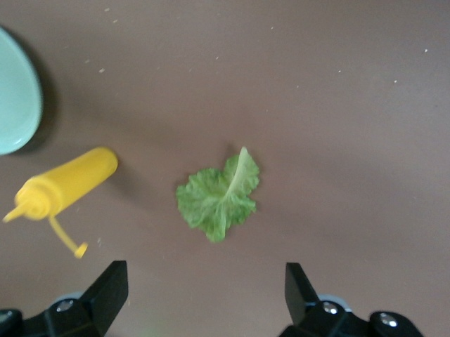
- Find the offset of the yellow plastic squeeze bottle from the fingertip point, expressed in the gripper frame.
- Left by 18.2 centimetres, up by 1.9 centimetres, forward by 13.3 centimetres.
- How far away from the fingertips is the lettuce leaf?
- Around 25.2 centimetres.
